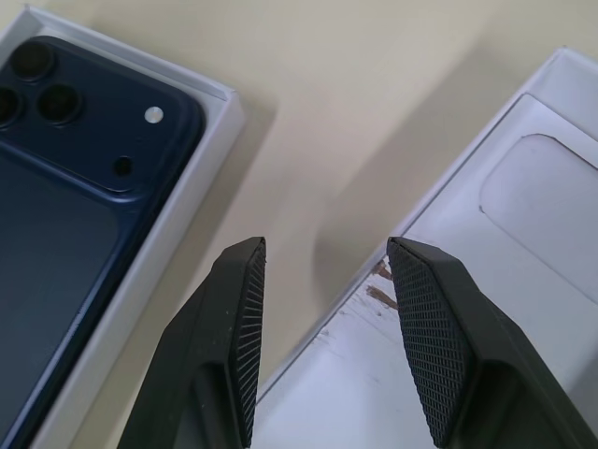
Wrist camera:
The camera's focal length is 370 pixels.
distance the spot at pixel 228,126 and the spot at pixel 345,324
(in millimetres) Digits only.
77

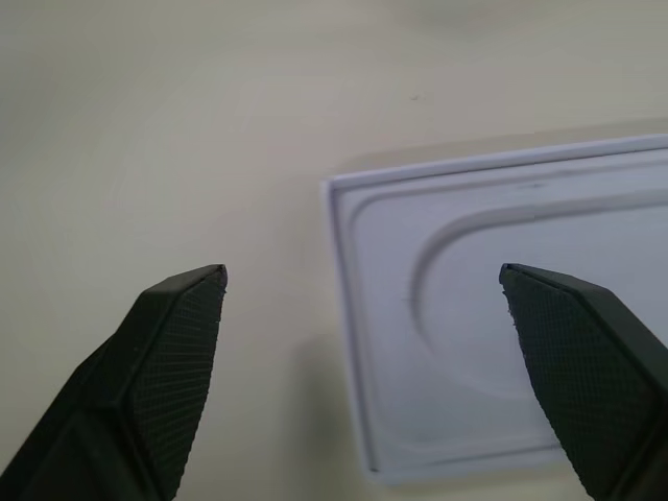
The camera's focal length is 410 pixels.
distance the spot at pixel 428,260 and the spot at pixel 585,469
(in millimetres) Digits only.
79

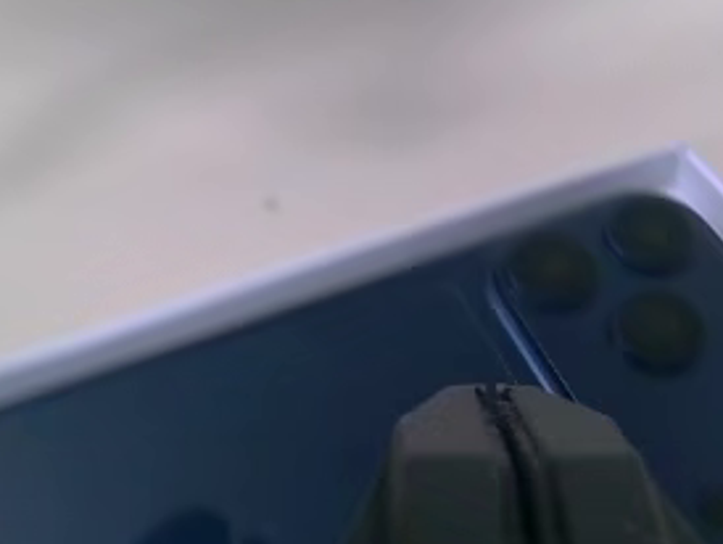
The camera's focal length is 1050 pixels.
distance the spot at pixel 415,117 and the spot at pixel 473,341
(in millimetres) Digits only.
71

